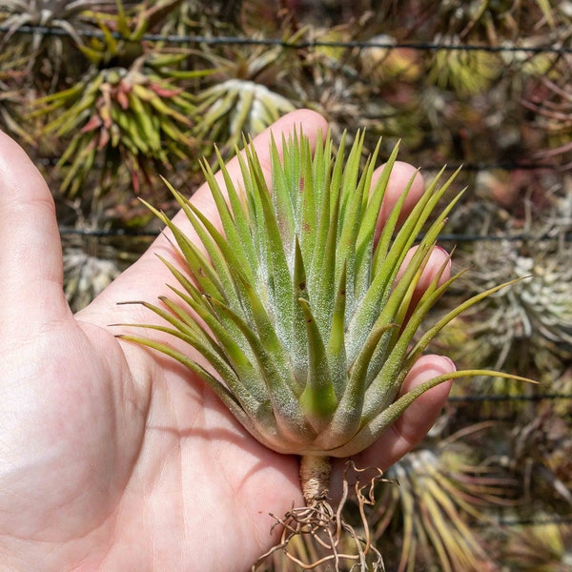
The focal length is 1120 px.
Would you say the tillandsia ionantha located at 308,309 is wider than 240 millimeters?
No.

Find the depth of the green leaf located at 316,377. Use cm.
36.1 centimeters.

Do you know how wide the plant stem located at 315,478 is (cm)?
1.0 centimeters.

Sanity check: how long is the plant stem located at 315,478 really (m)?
0.017 meters.

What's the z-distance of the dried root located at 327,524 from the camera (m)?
0.385 meters.

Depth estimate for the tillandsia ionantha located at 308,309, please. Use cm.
35.0 centimeters.

